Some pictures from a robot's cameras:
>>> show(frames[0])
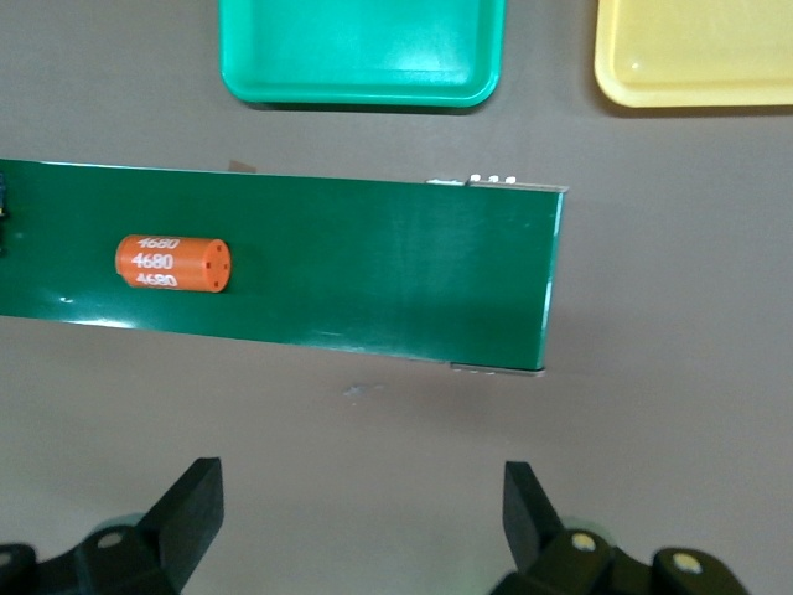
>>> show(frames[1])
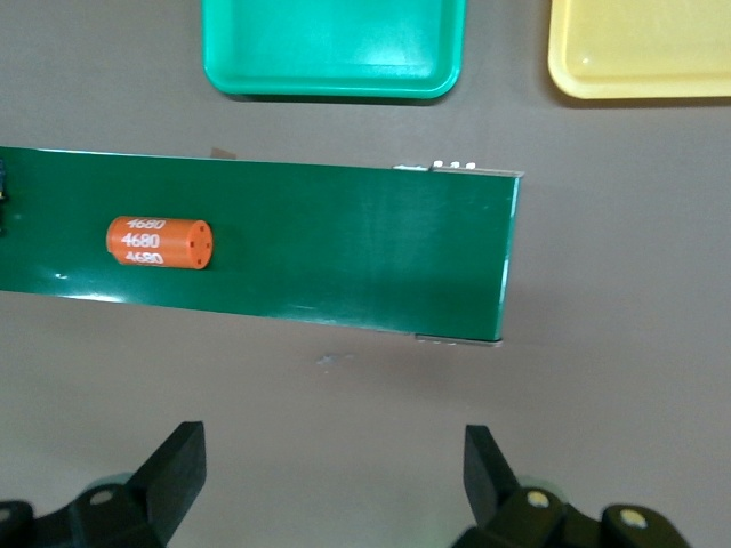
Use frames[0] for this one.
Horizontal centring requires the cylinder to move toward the right.
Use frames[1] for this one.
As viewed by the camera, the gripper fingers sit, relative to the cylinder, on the right.
